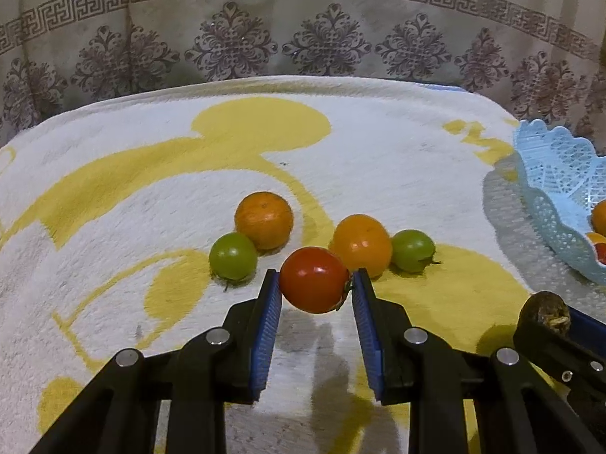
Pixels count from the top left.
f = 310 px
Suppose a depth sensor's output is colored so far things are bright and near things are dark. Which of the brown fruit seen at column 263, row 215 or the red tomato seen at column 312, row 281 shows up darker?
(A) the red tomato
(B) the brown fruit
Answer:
A
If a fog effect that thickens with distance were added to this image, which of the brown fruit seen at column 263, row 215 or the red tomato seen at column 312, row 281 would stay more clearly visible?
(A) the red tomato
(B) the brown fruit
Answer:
A
